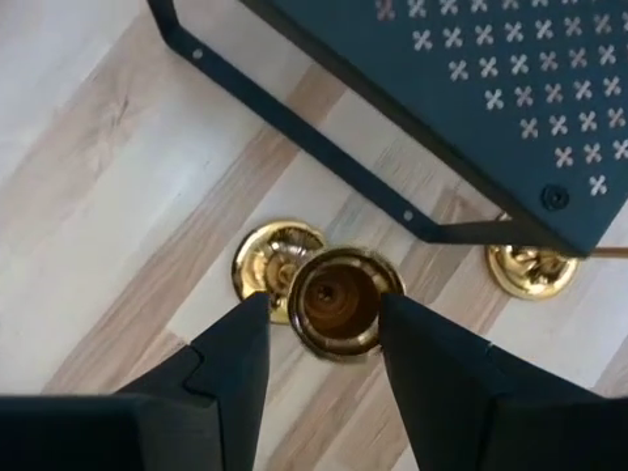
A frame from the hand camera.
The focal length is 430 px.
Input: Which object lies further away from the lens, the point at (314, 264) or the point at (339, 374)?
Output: I'd go with the point at (339, 374).
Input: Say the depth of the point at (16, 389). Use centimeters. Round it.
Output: Somewhere near 24 centimeters.
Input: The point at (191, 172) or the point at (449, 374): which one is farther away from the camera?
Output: That's the point at (191, 172).
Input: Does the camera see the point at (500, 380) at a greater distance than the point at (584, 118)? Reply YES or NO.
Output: NO
